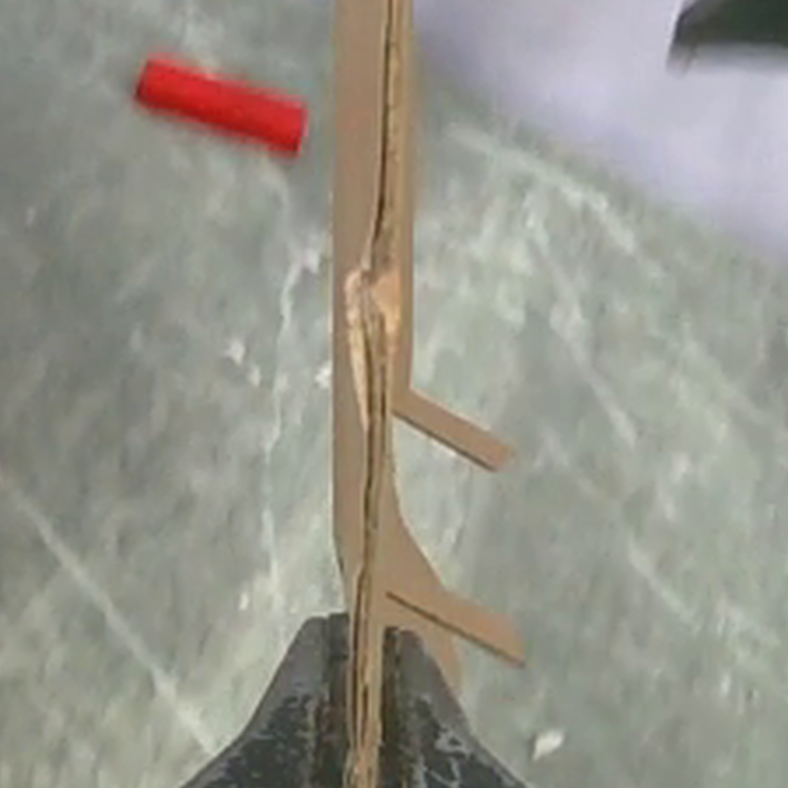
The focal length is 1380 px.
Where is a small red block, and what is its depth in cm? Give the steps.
Location: (257, 113)
Edge pixels: (142, 76), (301, 130)
Size in pixels = √((301 − 142)² + (130 − 76)²) = 168 px
Actual size ≈ 8.4 cm
Distance from the camera = focal length × actual size / size in pixels = 1380 × 8.4 / 168 = 69.0 cm
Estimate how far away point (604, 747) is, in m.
0.55
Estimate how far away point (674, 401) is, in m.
0.69
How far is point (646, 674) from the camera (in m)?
0.58
